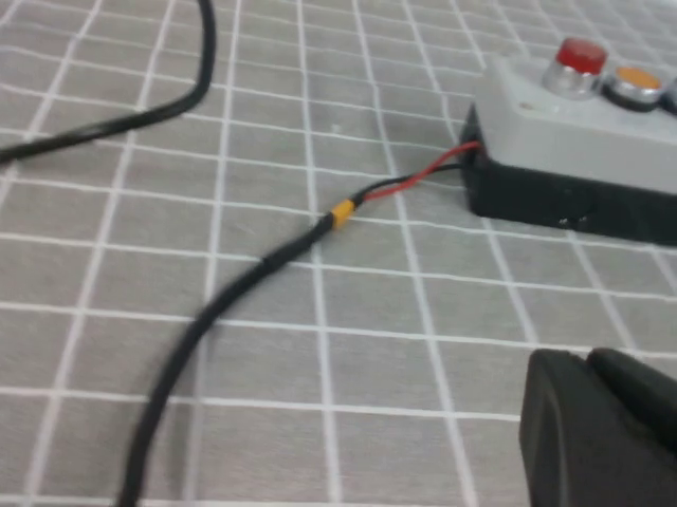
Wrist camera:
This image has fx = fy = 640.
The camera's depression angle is 41°.
